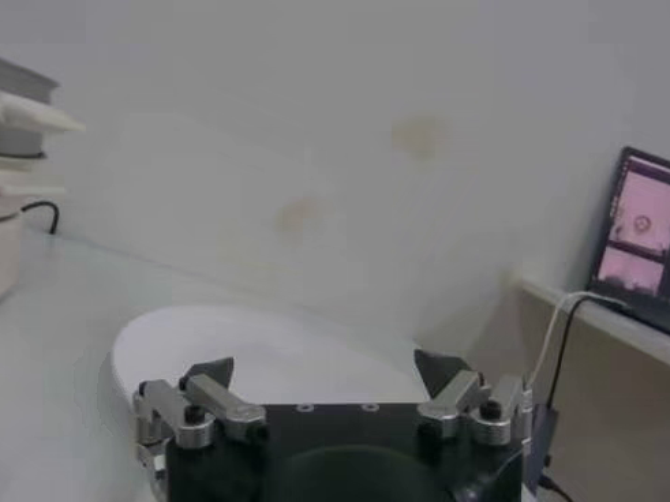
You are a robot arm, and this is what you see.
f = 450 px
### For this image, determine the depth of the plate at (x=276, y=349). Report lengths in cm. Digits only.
52.8

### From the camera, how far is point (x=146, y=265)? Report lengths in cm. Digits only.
69.6

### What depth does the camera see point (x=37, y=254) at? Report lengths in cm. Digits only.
59.2

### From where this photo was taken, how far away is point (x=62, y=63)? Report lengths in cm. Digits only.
65.2

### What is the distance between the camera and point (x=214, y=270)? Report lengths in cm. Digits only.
73.6

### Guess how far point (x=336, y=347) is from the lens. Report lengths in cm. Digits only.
56.8

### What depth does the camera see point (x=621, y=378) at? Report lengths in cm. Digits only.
63.0

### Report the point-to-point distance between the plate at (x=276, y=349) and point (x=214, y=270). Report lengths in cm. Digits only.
25.9

